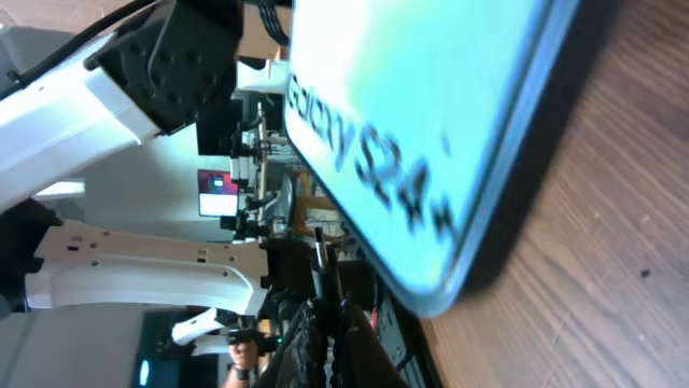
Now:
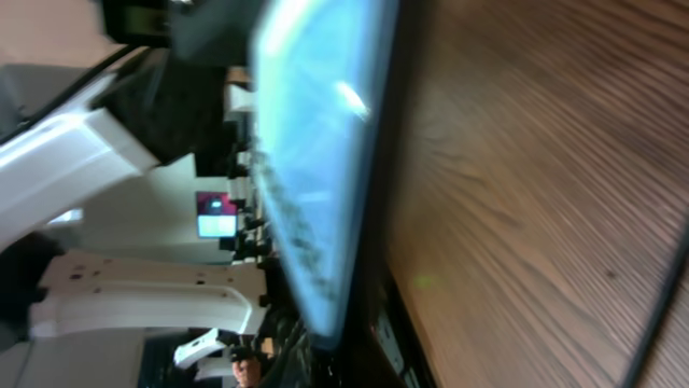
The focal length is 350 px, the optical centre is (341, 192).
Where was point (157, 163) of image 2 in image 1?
[159, 131]
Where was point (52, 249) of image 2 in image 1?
[49, 219]
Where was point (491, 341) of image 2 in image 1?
[501, 335]
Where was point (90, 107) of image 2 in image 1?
[88, 66]
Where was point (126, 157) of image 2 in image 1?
[126, 123]
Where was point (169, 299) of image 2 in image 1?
[169, 275]
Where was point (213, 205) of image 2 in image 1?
[215, 183]
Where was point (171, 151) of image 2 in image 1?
[175, 118]
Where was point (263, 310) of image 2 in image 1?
[264, 292]
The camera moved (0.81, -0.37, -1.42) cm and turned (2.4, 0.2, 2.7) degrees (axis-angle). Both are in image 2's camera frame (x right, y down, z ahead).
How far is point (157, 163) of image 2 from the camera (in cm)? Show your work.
In image 1: (159, 131)
Lens distortion: small
Without the rotation = (159, 131) rotated by (-2.4, -0.2, -2.7) degrees = (156, 155)
Disparity in y = 155 - 163 = -8 px, too small to triangulate
Estimated depth: about 22.4 cm
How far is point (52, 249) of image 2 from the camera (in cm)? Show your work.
In image 1: (49, 219)
Lens distortion: small
Without the rotation = (49, 219) rotated by (-2.4, -0.2, -2.7) degrees = (47, 248)
Disparity in x = 47 - 52 = -5 px, too small to triangulate
Estimated depth: about 31.5 cm
